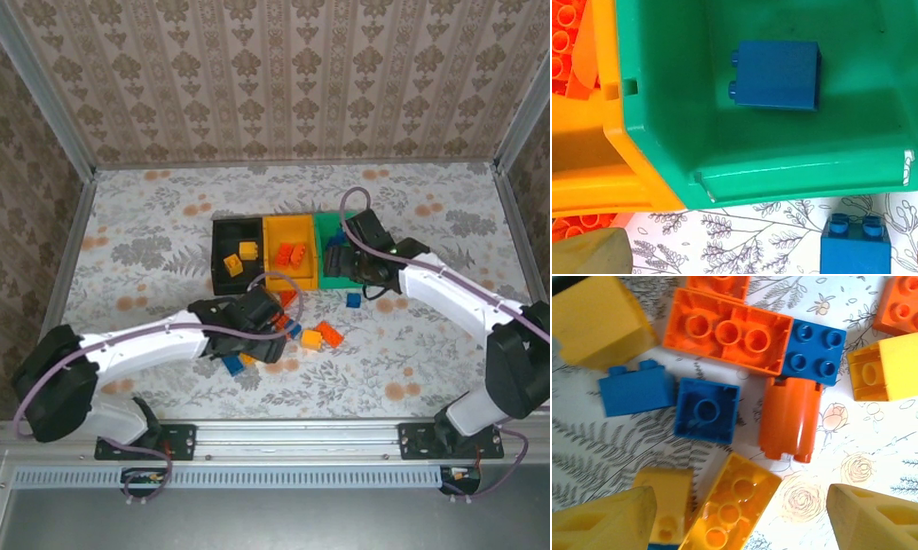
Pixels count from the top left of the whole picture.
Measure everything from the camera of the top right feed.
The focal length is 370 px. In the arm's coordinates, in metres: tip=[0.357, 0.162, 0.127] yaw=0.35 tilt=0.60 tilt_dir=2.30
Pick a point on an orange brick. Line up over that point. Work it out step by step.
Orange brick: at (557, 42)
Where the gripper would land: (815, 199)
Error right in the image ~ -0.154 m
Error up in the image ~ 0.089 m
Image right, in the arm's axes = (cos(yaw), sin(yaw)) = (cos(0.35), sin(0.35)) = (0.939, 0.343)
Image up, in the arm's axes = (-sin(yaw), cos(yaw)) = (-0.343, 0.939)
Move = error right * image right + error up * image up = -0.154 * (0.939, 0.343) + 0.089 * (-0.343, 0.939) = (-0.175, 0.031) m
New position = tip + move = (0.357, 0.162) + (-0.175, 0.031) = (0.182, 0.193) m
Length of the move = sqrt((-0.175)**2 + 0.031**2) = 0.178 m
Lined up before the move (within 0.02 m)? 0.178 >= 0.02, so no
